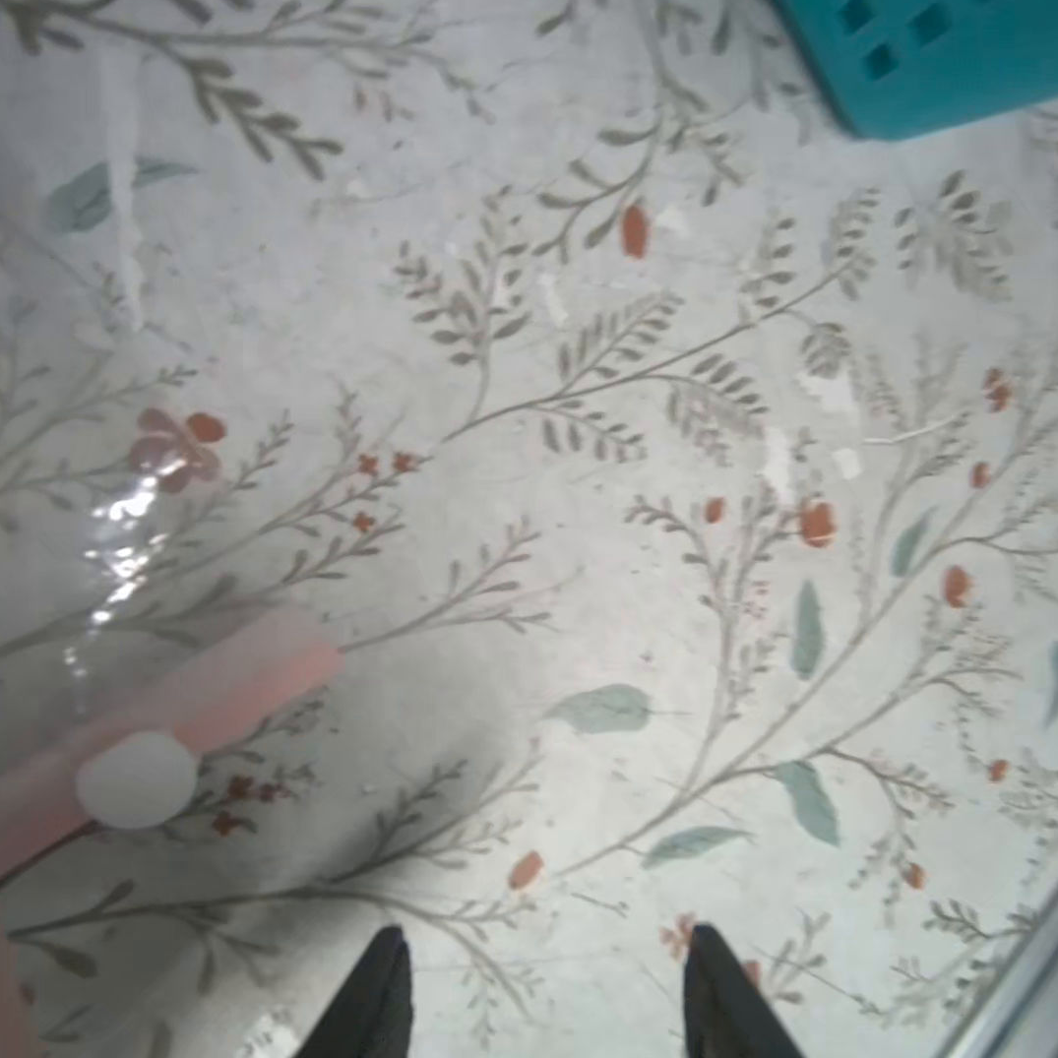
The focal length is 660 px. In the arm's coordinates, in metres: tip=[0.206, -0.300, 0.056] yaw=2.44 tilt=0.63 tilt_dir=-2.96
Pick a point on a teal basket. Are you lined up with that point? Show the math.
Teal basket: at (919, 62)
Going straight down, the gripper lands at: (456, 855)
Gap right in the picture ≈ 0.093 m
Gap up in the picture ≈ 0.155 m
Picture right, in the arm's axes = (cos(yaw), sin(yaw)) = (cos(2.44), sin(2.44)) = (-0.764, 0.645)
Picture up, in the arm's axes = (-sin(yaw), cos(yaw)) = (-0.645, -0.764)
Move = gap right × picture right + gap up × picture up = 0.093 × (-0.764, 0.645) + 0.155 × (-0.645, -0.764) = (-0.171, -0.058) m
Goal = tip + move = (0.206, -0.300) + (-0.171, -0.058) = (0.035, -0.358) m
Length of the move = √((-0.171)² + (-0.058)²) = 0.181 m
Lined up (within 0.02 m)? 0.181 ≥ 0.02, so no
